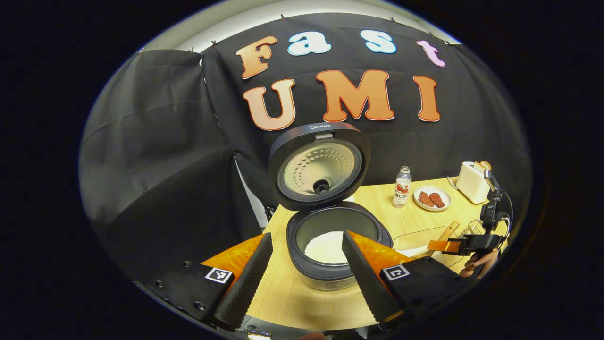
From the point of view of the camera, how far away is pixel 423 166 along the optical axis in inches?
23.69

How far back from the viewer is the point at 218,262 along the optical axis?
0.254ft

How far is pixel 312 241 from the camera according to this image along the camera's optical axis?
0.40 m

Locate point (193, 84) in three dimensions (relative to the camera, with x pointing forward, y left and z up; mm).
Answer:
(633, 725, 675)

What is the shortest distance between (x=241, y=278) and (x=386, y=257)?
10.0cm

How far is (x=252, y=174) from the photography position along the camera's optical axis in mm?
1103

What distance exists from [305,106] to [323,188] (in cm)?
53.6

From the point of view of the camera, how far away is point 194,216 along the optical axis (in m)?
0.63

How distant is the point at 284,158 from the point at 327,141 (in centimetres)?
8.6

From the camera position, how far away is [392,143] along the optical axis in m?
0.63

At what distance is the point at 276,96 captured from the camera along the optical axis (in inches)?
28.24

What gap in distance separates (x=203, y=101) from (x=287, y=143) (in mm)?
944

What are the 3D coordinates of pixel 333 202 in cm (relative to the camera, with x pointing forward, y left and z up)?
(40.3, -8.7, -9.1)

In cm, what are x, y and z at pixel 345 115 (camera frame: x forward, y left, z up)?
(65.6, -21.1, 31.2)

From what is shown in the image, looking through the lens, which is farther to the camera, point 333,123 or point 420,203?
point 420,203

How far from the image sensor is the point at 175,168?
0.55 metres

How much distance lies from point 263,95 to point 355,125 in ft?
1.77

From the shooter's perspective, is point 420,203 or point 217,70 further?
point 217,70

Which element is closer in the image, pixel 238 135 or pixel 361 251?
pixel 361 251

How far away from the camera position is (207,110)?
0.79 meters

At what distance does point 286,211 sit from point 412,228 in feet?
1.77

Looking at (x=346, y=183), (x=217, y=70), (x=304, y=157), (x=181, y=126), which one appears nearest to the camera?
(x=304, y=157)

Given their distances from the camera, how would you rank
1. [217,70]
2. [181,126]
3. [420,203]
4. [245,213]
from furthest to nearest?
[245,213] → [217,70] → [181,126] → [420,203]
